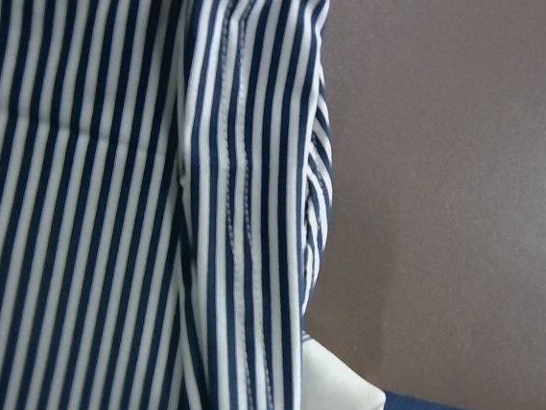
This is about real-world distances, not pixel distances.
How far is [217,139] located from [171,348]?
0.070 metres

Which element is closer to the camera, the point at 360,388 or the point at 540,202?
the point at 360,388

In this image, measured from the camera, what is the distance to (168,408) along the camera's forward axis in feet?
0.477

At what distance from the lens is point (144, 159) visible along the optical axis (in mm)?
143

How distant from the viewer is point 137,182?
0.142 m

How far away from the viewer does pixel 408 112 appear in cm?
18.0

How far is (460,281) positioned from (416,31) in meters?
0.105

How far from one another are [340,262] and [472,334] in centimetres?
7.0

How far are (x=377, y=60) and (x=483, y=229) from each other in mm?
84

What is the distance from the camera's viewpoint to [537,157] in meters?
0.199

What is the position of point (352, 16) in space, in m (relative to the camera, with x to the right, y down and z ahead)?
(0.031, -0.073, 0.172)

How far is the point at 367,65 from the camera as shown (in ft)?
0.571

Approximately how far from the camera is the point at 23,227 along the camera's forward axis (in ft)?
0.439

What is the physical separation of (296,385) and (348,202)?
0.226 feet

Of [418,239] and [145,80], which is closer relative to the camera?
[145,80]

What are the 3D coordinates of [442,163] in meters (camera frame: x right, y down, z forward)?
(0.070, -0.017, 0.185)

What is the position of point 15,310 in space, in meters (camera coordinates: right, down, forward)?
(-0.078, 0.032, 0.133)

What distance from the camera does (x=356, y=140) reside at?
6.81 inches

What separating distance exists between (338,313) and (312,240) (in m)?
0.035

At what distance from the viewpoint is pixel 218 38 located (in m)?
0.142

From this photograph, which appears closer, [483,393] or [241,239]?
[241,239]
